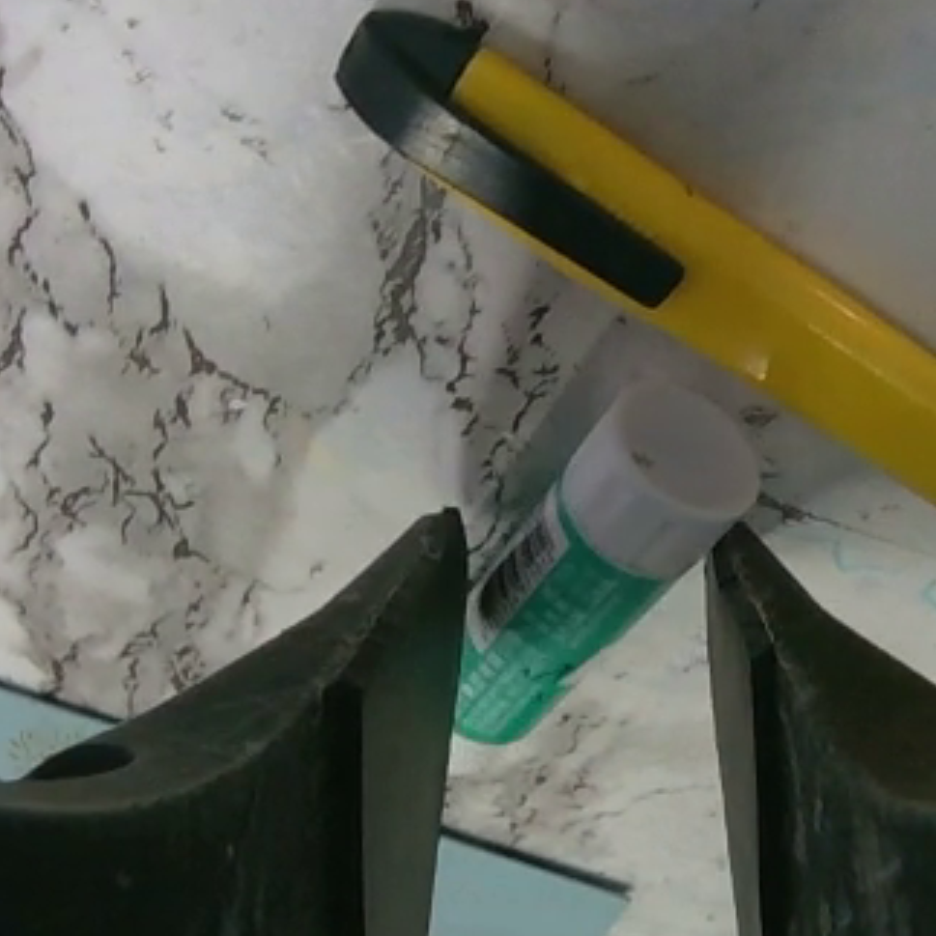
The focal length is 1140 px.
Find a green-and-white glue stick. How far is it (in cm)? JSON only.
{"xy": [659, 482], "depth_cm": 12.8}
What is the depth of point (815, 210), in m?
0.12
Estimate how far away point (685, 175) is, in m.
0.12
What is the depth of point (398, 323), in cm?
13.8
